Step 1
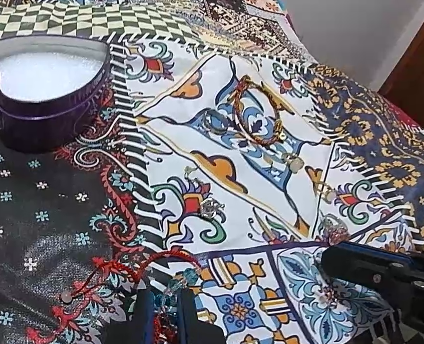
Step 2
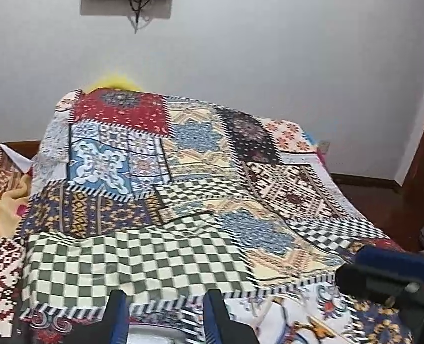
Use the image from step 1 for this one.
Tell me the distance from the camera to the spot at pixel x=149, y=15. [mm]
296
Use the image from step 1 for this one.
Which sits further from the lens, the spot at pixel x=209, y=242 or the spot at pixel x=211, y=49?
spot at pixel x=211, y=49
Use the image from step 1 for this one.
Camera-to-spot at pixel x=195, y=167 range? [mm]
190
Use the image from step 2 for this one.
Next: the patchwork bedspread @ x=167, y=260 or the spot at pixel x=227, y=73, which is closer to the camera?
patchwork bedspread @ x=167, y=260
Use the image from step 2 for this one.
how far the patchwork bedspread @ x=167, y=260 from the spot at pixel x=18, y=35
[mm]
1399
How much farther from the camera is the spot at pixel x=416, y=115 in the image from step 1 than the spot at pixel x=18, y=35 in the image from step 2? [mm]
566
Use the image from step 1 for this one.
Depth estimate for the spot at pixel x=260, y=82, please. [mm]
286
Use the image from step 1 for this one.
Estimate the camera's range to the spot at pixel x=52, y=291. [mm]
103
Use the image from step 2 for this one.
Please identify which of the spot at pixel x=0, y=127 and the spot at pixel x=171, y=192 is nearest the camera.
spot at pixel x=171, y=192
